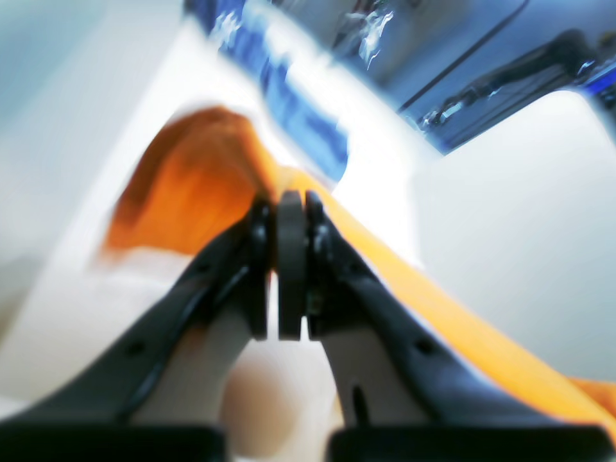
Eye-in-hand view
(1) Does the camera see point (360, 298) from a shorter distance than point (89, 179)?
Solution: yes
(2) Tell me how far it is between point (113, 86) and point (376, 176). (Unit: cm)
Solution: 58.5
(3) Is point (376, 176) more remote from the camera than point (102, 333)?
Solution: yes
